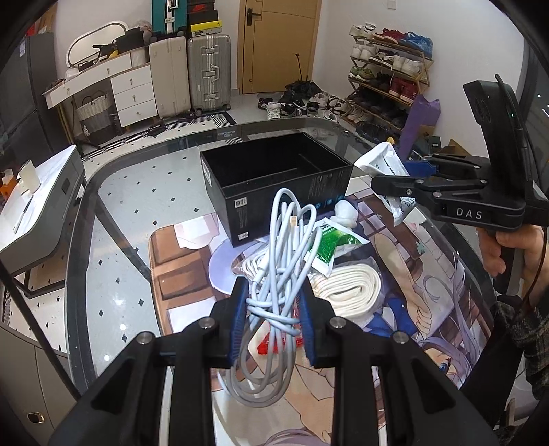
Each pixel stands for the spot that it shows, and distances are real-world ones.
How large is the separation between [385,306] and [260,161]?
27.6cm

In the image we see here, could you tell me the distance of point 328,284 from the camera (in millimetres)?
182

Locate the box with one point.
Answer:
(272, 191)

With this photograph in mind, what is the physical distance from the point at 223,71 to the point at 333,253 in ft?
5.863

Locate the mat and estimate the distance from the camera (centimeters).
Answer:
(429, 292), 22.7 centimeters

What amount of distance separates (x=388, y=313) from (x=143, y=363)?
24.8 cm

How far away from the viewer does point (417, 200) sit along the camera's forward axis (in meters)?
0.144

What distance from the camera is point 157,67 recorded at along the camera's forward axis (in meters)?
1.069

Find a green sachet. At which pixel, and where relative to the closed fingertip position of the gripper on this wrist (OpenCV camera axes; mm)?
(329, 245), offset (55, -17, 70)

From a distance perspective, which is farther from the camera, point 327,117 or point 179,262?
point 327,117

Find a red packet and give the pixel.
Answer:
(275, 345)

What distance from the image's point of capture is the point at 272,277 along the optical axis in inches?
4.01

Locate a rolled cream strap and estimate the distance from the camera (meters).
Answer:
(347,288), 0.183 meters

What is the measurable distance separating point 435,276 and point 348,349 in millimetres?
286

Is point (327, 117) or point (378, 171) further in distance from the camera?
point (327, 117)

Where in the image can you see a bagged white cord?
(259,266)

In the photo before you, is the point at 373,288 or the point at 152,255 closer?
the point at 373,288

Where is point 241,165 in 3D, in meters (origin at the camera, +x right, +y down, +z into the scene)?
(-0.049, -0.096, 0.312)

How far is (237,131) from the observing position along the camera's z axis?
0.479 m

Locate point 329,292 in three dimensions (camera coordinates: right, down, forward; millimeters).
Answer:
(51, 58, 180)

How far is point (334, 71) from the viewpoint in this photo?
1.777 meters

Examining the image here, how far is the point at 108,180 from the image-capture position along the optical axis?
1.196ft

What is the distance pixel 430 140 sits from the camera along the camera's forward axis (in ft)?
3.452
